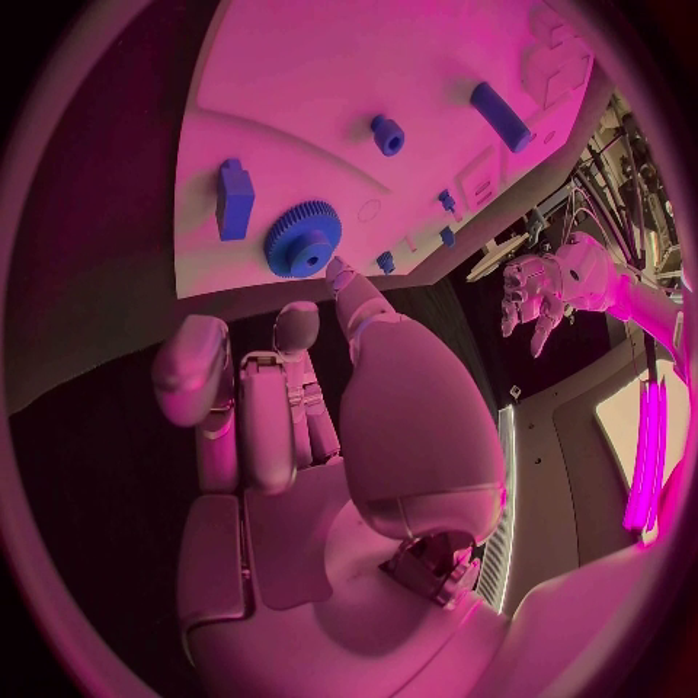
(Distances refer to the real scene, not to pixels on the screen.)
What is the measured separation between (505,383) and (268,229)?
306.5 centimetres

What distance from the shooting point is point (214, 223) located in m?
0.089

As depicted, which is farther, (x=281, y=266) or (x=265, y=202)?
(x=281, y=266)

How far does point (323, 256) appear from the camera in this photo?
0.137m

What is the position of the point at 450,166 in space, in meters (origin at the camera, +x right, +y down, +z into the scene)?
(0.098, -0.135, 0.135)

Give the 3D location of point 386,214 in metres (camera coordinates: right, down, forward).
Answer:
(0.041, -0.104, 0.169)

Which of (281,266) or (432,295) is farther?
(432,295)

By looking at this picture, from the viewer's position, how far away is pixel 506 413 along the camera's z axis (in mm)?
2076

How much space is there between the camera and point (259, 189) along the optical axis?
0.290 feet

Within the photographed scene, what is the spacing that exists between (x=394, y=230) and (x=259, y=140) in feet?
0.565

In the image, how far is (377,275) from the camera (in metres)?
0.315

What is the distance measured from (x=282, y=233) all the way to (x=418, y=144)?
0.105m

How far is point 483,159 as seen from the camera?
0.132 metres

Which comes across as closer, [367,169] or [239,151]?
[239,151]

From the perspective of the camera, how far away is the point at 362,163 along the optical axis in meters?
0.103

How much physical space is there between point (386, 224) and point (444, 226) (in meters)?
0.138

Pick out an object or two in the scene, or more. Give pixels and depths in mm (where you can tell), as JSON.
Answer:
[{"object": "short blue peg", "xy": [387, 134], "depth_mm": 65}, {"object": "longer blue bar", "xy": [499, 118]}, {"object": "small blue block", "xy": [233, 198], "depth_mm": 60}, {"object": "gear", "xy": [303, 237], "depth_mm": 120}]

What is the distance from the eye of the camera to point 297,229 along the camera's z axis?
11.4 centimetres
